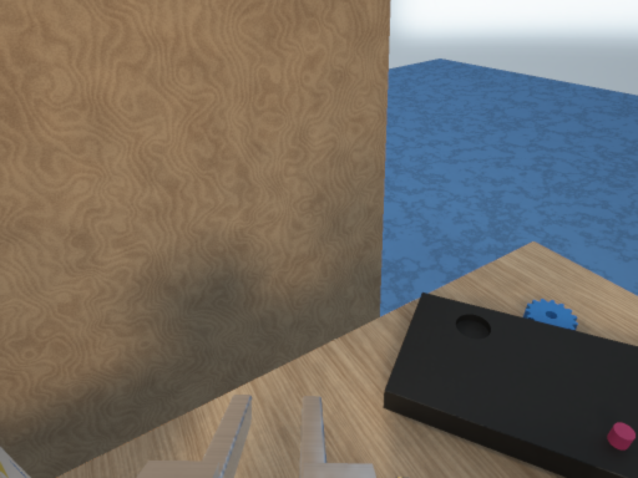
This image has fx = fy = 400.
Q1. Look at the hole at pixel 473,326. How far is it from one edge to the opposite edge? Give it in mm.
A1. 28

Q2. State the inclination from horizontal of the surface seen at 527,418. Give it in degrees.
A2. 0

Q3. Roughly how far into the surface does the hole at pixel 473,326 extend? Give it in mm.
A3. 7

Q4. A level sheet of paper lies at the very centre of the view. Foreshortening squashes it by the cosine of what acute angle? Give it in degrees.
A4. 55

